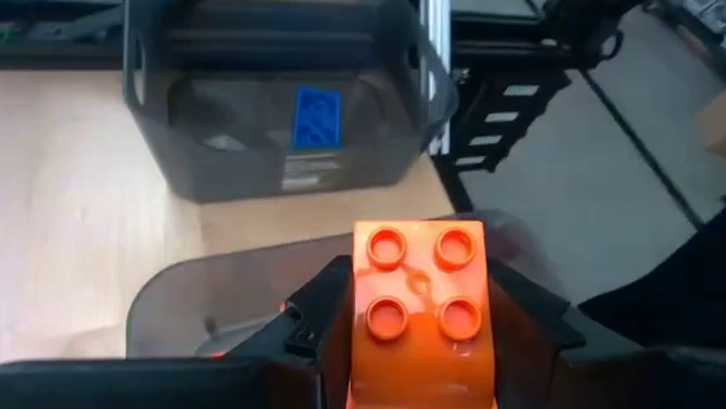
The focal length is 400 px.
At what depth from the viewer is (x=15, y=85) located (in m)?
0.285

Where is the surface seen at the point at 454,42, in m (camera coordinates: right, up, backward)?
(0.096, 0.168, -0.414)

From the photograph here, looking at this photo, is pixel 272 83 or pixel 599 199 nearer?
pixel 272 83

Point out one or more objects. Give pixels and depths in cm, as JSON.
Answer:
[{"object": "small orange four-stud brick", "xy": [420, 309], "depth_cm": 8.8}]

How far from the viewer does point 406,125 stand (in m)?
0.348

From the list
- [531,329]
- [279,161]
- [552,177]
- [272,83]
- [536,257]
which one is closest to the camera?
[531,329]

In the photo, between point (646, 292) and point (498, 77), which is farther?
point (646, 292)

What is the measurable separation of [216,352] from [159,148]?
0.118 m

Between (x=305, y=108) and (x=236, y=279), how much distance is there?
15.9 centimetres

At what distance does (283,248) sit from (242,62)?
0.209 m

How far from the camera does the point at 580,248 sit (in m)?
1.373

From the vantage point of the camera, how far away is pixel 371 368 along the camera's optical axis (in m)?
0.085

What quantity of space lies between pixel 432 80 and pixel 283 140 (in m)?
0.123

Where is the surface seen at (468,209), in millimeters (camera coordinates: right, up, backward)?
(85, -4, -319)

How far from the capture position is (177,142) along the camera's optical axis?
0.713 feet

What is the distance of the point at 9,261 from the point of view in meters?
0.223

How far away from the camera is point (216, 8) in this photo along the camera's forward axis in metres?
0.309

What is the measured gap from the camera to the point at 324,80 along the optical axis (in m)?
0.362
